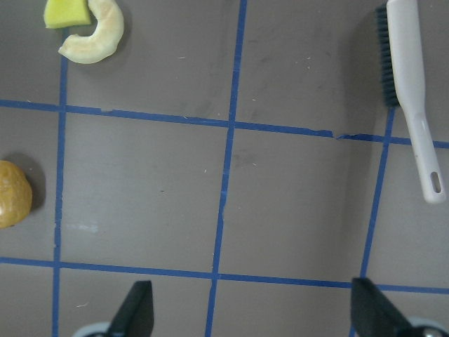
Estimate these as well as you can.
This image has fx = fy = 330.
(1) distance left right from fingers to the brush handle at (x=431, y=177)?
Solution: 25.4 centimetres to the right, roughly.
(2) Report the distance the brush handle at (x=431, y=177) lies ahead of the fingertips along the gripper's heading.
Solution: Looks like 27.1 centimetres.
